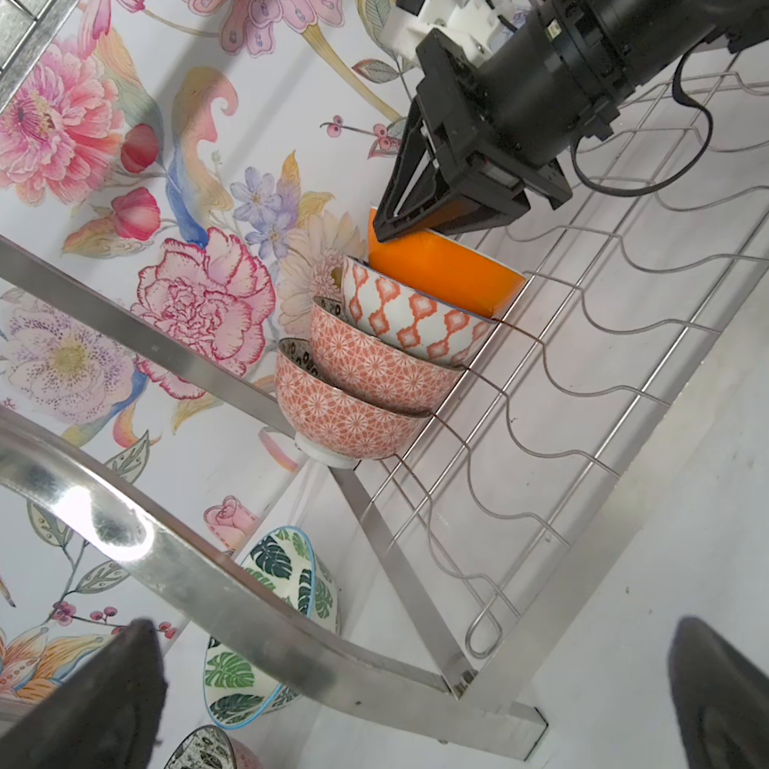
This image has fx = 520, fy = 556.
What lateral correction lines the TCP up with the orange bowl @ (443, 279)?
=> 1.6 centimeters to the right
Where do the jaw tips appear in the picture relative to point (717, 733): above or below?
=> above
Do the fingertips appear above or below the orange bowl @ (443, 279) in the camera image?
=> below
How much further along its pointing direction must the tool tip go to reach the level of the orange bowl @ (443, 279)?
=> 23.0 centimeters
